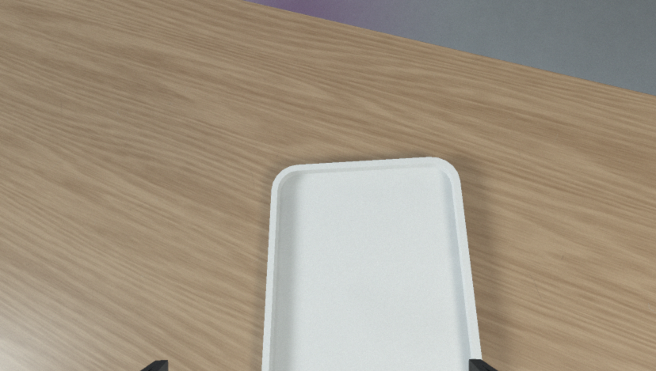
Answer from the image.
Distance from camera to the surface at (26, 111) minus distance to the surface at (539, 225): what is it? The gap is 10.6 centimeters.
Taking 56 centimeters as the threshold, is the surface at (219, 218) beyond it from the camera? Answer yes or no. No
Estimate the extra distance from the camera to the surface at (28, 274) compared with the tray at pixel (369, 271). About 4.4 centimeters.
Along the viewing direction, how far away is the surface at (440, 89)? Somewhere near 29.8 centimeters.
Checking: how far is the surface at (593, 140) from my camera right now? The depth is 26.6 centimeters.
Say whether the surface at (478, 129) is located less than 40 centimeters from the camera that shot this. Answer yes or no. Yes
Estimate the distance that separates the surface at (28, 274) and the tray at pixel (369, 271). It comes to 27.6 centimeters.
